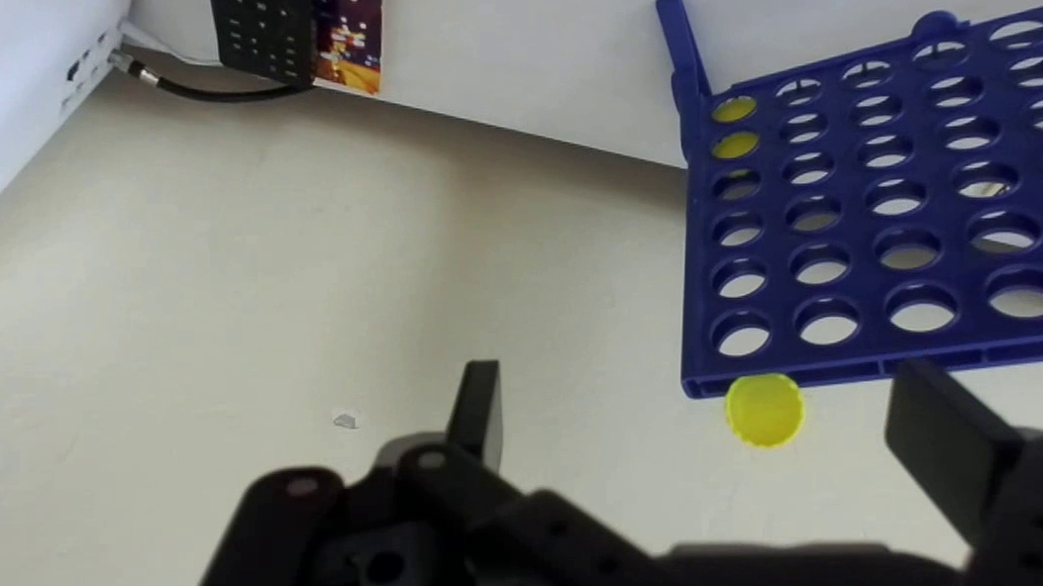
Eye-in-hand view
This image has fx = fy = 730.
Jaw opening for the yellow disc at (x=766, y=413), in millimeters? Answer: That'd be about 31 mm.
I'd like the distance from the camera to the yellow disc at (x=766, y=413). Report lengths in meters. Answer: Depth: 0.290 m.
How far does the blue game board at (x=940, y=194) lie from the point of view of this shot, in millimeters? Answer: I'd estimate 307 mm.
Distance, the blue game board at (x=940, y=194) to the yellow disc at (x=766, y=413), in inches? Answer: ~4.7 in
